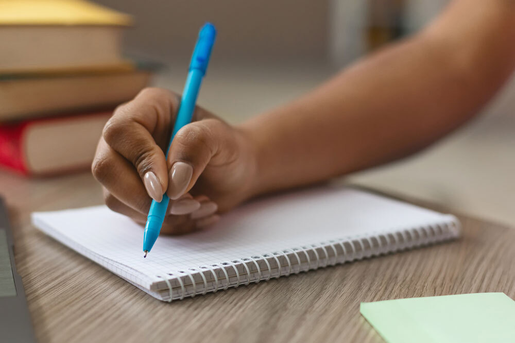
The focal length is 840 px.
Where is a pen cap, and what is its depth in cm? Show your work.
Pixel: (203, 48)
Opposite edges: (197, 69), (210, 23)
Size in the image = √((210 − 197)² + (69 − 23)²) = 48 px
Physical size ≈ 2.9 cm
Distance from the camera = focal length × physical size / size in the image = 840 × 2.9 / 48 = 50.8 cm
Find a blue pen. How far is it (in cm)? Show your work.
Pixel: (182, 121)
Opposite edges: (145, 255), (209, 22)
Size in the image = √((209 − 145)² + (255 − 22)²) = 242 px
Physical size ≈ 14.2 cm
Distance from the camera = focal length × physical size / size in the image = 840 × 14.2 / 242 = 49.3 cm
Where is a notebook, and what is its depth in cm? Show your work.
Pixel: (251, 238)
Opposite edges: (44, 232), (458, 222)
Size in the image = √((458 − 44)² + (232 − 222)²) = 414 px
Physical size ≈ 23.3 cm
Distance from the camera = focal length × physical size / size in the image = 840 × 23.3 / 414 = 47.3 cm
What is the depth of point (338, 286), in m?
0.428
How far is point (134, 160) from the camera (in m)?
0.445
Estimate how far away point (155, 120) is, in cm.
47.6
